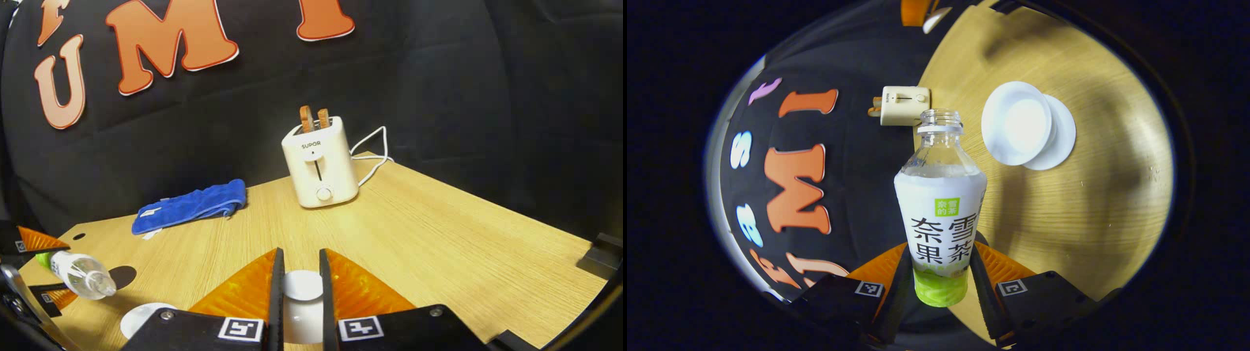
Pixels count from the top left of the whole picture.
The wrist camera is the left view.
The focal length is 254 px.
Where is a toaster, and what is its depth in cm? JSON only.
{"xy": [321, 171], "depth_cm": 43.3}
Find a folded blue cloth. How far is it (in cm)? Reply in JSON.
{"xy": [191, 206], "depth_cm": 57.0}
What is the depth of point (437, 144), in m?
0.62
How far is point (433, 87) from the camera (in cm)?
58.8
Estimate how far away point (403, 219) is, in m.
0.33
